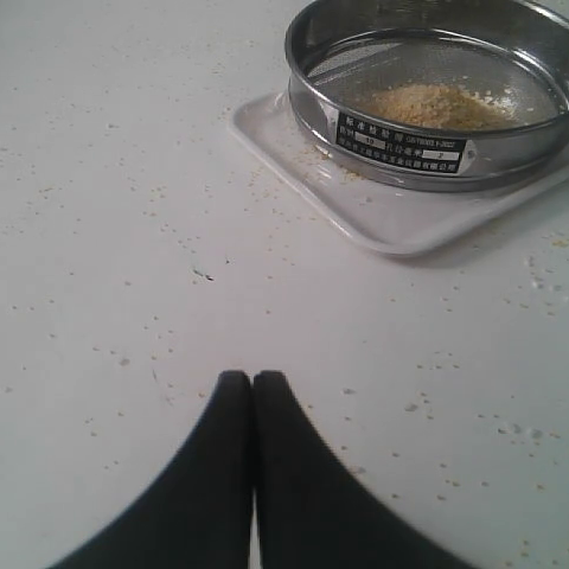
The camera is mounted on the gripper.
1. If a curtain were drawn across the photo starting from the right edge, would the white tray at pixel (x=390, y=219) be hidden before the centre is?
yes
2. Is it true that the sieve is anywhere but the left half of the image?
yes
